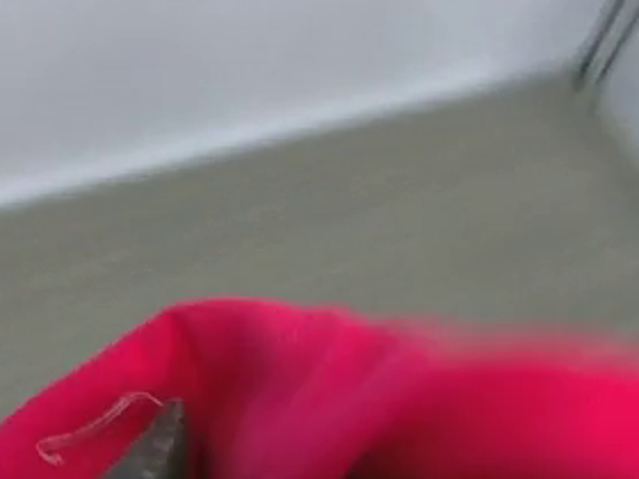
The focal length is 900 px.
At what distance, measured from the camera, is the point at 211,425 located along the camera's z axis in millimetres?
135

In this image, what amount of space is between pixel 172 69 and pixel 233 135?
0.076 meters

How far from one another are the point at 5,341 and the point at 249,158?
232mm

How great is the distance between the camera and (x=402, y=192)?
0.700 m

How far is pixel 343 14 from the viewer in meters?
0.719

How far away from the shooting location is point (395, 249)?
0.668 metres

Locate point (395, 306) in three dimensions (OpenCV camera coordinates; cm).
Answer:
(5.4, 4.8, 63.8)

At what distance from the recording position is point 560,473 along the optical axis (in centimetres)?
10.5

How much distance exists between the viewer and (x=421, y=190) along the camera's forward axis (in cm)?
70.5

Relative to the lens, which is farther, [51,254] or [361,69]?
[361,69]

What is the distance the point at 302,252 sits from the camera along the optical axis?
0.652 meters

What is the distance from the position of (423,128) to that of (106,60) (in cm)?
26.0

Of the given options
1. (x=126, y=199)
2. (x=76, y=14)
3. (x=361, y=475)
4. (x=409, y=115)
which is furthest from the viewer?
(x=409, y=115)

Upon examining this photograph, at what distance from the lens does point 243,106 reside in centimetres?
74.0

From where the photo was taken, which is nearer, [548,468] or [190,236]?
[548,468]

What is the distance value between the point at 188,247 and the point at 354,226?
4.95 inches

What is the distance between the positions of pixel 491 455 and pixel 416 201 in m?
0.595

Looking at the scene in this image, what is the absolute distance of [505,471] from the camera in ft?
0.349

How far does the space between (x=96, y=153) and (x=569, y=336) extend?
14.76 inches

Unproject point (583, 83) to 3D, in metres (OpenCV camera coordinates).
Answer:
(0.231, -0.136, 0.810)

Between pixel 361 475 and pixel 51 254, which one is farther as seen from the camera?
pixel 51 254

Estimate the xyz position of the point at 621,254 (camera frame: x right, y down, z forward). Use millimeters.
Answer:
(233, 12, 704)

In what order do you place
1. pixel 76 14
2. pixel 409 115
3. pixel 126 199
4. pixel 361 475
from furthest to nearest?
pixel 409 115 > pixel 126 199 > pixel 76 14 > pixel 361 475
